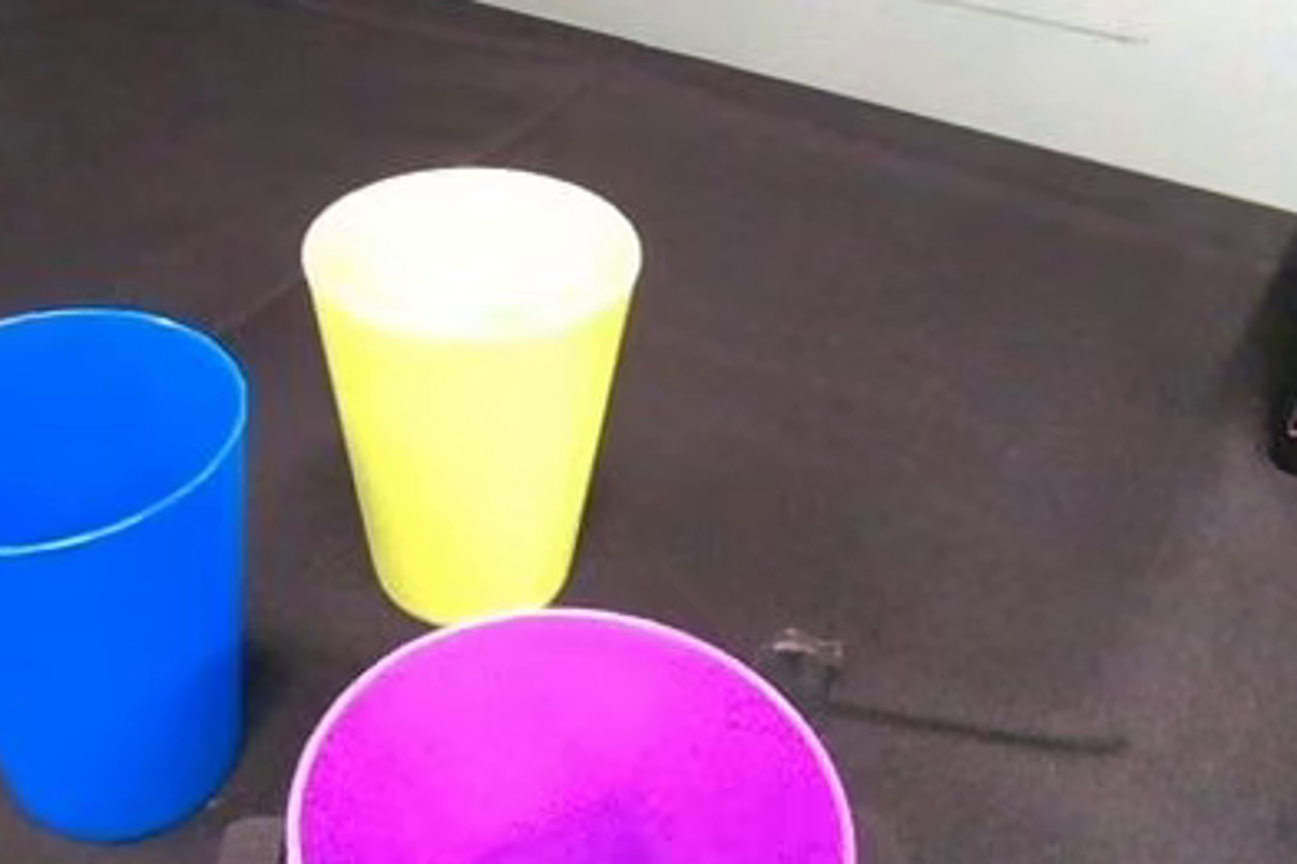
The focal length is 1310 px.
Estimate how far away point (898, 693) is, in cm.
26.7
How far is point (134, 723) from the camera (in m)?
0.214
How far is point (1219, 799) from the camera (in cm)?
24.7
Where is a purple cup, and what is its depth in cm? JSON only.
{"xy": [567, 852], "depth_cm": 18.4}
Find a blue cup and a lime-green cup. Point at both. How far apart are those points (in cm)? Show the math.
Blue cup: at (54, 561), depth ≈ 18.2 cm
Lime-green cup: at (468, 385), depth ≈ 22.8 cm
Gap in the image plane ≈ 6.3 cm
Depth gap = 22.8 - 18.2 = 4.6 cm
Distance = sqrt(gap in the image plane^2 + depth gap^2) = sqrt(6.3^2 + 4.6^2) = 7.8 cm
